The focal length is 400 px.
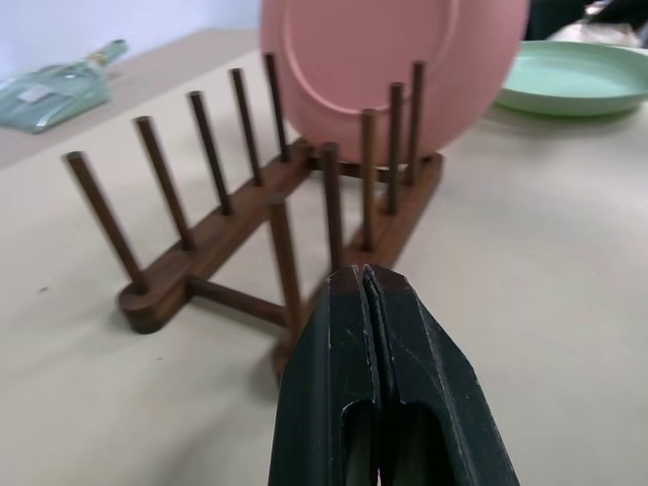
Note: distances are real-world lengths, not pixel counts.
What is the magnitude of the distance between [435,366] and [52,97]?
1.890 feet

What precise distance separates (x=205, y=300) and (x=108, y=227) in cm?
6.5

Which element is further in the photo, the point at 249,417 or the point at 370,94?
the point at 370,94

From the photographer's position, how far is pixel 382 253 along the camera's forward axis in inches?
8.69

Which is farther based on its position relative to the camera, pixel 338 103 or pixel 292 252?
pixel 338 103

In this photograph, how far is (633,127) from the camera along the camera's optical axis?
355 millimetres

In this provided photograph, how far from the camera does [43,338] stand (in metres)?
0.206

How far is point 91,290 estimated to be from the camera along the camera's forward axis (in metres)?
0.235

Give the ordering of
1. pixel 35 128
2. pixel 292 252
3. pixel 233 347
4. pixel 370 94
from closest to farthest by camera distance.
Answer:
pixel 292 252, pixel 233 347, pixel 370 94, pixel 35 128

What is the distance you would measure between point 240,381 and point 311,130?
0.195 m

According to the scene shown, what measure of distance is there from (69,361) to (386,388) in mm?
191

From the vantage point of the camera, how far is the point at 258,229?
0.898 feet

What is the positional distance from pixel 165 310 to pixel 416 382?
0.588 feet

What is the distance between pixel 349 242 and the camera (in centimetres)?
22.8

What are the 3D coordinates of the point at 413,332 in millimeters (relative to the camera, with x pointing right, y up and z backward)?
(16, -16, -71)

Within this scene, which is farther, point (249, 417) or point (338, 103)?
point (338, 103)

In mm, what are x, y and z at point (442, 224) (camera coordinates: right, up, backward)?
(78, 13, -263)

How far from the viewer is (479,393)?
0.063 meters

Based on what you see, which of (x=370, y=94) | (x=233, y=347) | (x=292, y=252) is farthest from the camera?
(x=370, y=94)

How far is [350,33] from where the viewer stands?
0.875 ft

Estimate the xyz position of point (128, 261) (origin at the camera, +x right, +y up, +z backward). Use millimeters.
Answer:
(-96, -9, -196)

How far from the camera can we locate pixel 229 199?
259 millimetres

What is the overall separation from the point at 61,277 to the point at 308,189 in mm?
175
